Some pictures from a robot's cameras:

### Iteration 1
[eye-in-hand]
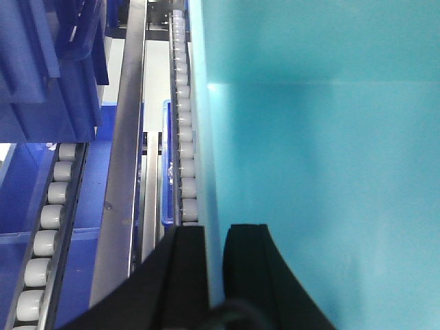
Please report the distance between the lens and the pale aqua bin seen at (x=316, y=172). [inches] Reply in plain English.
The pale aqua bin seen at (x=316, y=172) sits about 8.1 inches away.
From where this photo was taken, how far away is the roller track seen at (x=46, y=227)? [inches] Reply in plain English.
Approximately 16.4 inches.
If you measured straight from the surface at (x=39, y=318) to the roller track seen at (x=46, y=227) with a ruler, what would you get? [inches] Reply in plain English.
Around 4.2 inches.
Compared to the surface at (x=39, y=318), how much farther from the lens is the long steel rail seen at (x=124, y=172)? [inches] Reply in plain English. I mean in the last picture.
By about 4.0 inches.

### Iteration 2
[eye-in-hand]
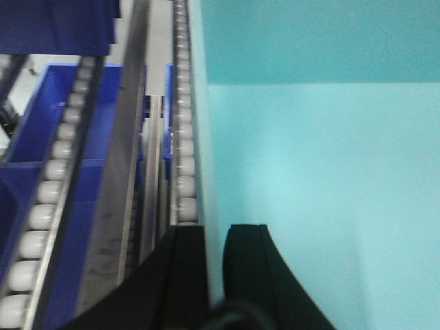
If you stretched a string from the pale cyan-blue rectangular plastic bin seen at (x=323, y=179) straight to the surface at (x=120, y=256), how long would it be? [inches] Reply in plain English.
My estimate is 9.3 inches.

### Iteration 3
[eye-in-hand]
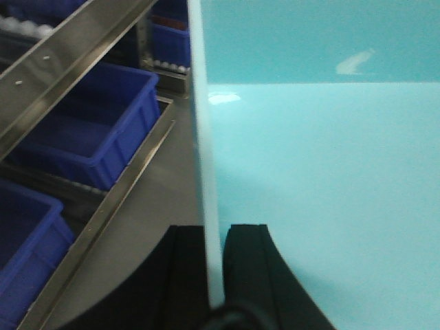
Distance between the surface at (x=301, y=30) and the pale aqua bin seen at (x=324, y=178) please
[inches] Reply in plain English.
Roughly 3.8 inches.
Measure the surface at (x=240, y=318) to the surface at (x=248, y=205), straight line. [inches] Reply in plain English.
Estimated: 5.3 inches.
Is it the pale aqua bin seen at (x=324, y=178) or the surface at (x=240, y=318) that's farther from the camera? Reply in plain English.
The more distant is the pale aqua bin seen at (x=324, y=178).
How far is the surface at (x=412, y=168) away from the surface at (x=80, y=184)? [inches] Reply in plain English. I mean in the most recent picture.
I get 34.4 inches.
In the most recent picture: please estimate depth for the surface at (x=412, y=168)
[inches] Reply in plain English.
8.3 inches, roughly.
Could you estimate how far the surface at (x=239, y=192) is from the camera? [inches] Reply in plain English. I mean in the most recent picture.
Its depth is about 8.2 inches.
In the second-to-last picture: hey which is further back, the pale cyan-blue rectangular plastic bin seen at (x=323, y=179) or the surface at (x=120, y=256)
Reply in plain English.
The more distant is the surface at (x=120, y=256).
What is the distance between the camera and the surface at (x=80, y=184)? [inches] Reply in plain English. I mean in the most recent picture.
Looks like 36.8 inches.
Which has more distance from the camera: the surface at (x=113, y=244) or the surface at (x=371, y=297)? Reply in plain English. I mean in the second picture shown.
The more distant is the surface at (x=113, y=244).
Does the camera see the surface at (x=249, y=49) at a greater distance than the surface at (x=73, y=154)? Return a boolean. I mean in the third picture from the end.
false
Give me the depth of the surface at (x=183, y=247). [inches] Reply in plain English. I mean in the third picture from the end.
The depth is 3.8 inches.
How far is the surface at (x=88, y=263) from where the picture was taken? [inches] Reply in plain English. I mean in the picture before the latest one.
The surface at (x=88, y=263) sits about 13.6 inches away.
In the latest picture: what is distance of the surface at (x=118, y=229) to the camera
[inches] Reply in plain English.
Approximately 40.1 inches.
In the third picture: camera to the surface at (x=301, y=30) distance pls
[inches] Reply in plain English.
Approximately 8.8 inches.
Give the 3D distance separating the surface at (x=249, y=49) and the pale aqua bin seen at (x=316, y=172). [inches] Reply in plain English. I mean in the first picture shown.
My estimate is 3.3 inches.
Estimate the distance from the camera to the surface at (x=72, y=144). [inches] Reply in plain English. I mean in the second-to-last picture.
Around 19.1 inches.
